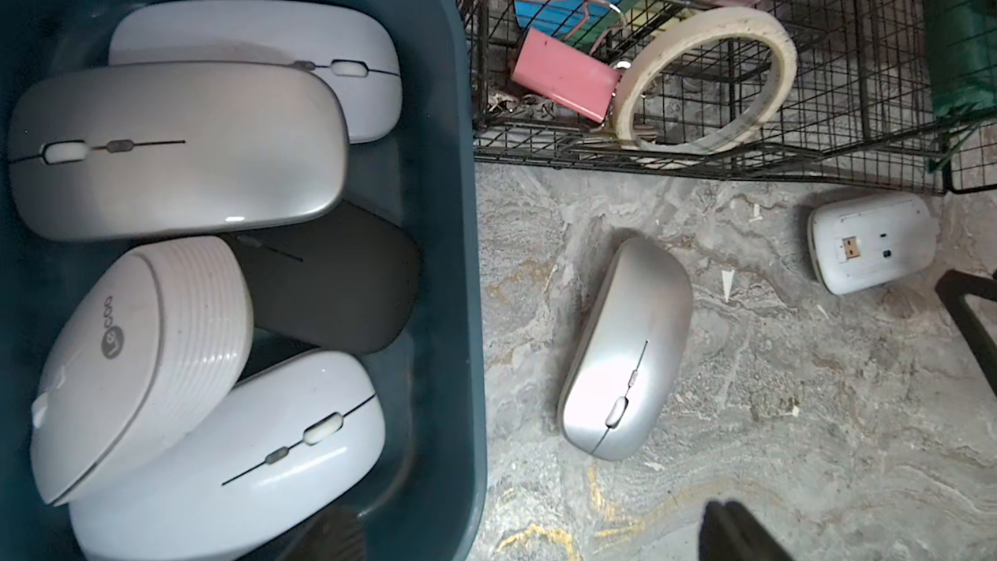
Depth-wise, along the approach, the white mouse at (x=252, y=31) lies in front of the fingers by 0.16 m.
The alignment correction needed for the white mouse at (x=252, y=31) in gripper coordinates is 0.11 m to the left and 0.06 m up.
